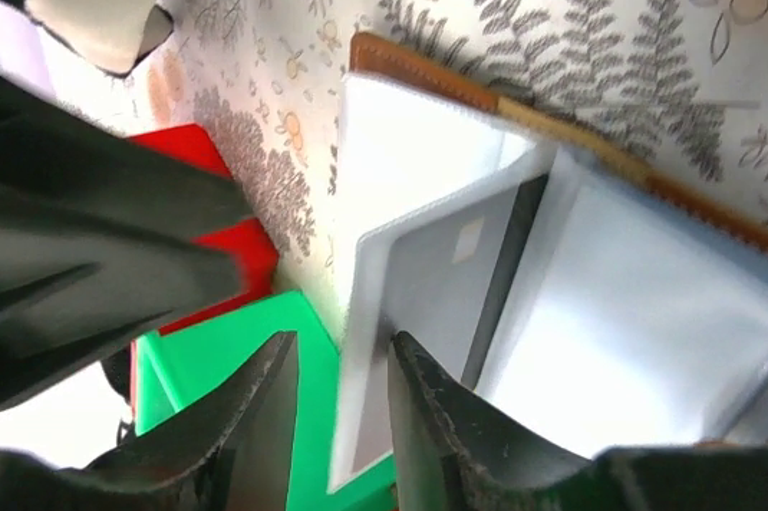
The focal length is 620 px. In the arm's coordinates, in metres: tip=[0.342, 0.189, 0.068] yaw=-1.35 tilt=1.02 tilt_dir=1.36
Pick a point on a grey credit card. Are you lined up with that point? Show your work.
Grey credit card: pixel (439, 276)
Spot straight below the gripper: (362, 334)
Gap right in the picture ≈ 0.006 m
Gap up in the picture ≈ 0.012 m
Picture right, in the arm's axes = (cos(yaw), sin(yaw)) = (cos(-1.35), sin(-1.35)) = (0.219, -0.976)
Picture up, in the arm's axes = (-sin(yaw), cos(yaw)) = (0.976, 0.219)
Move = gap right × picture right + gap up × picture up = 0.006 × (0.219, -0.976) + 0.012 × (0.976, 0.219) = (0.013, -0.003) m
Target = tip + move = (0.342, 0.189) + (0.013, -0.003) = (0.355, 0.186) m
Length of the move = √(0.013² + (-0.003)²) = 0.013 m
Lined up (within 0.02 m)? 0.013 < 0.02, so yes
